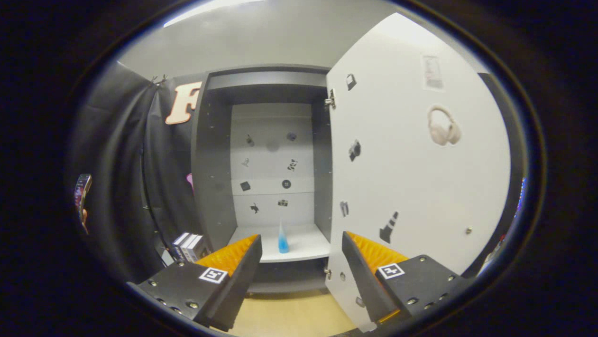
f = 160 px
what depth is the white bottom shelf at (305, 245) at
1. 446 millimetres
2. 842 millimetres
1.

Is the tall grey cabinet at (210, 155) in excess of 200 millimetres from the lens?
1. No
2. Yes
2.

Distance from the white bottom shelf at (305, 245) to the tall grey cabinet at (210, 155)?
1. 203 millimetres
2. 433 millimetres
2.

Estimate depth: point (325, 81).
1. 242 millimetres
2. 405 millimetres
3. 145 millimetres
4. 677 millimetres
2.

